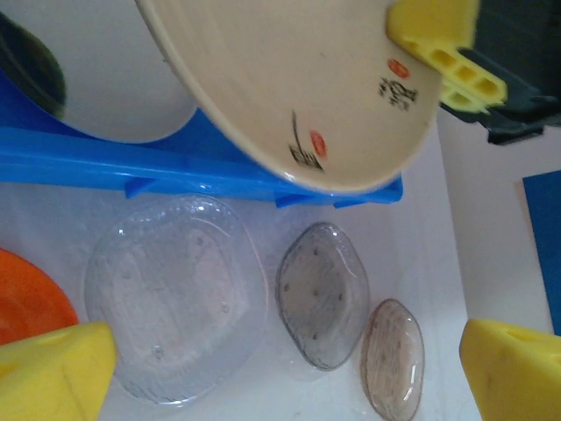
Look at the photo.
Estimate how much forward motion is left before the fingertips come level with the cream plate @ [304, 82]. Use inches. No need to be exact.
=> 3in
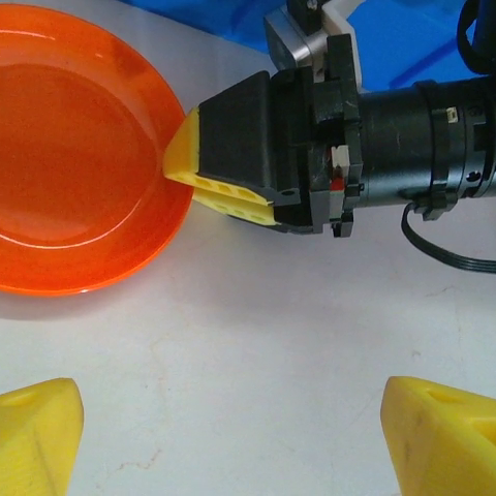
Estimate how much forward motion is left before the fingertips come level with the orange plate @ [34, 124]. Use inches. No need to be exact.
=> 6in
